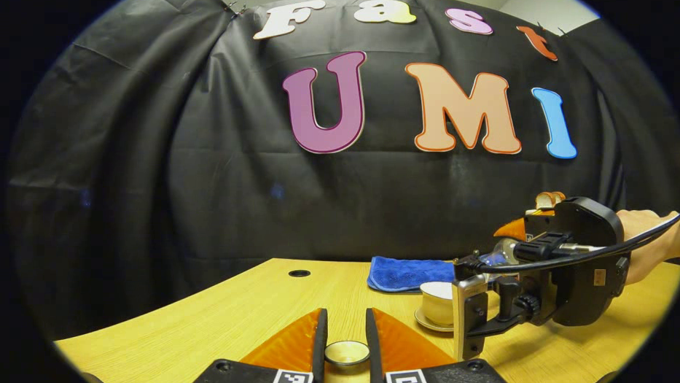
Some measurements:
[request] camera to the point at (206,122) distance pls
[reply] approximately 0.605 m
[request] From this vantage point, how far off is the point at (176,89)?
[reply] approximately 0.528 m
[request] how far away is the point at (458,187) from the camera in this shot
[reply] approximately 0.568 m
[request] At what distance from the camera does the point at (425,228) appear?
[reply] approximately 0.591 m
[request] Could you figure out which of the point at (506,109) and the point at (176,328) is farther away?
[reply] the point at (506,109)
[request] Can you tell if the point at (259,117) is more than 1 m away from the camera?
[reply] no
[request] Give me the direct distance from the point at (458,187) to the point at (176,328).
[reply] approximately 0.685 m
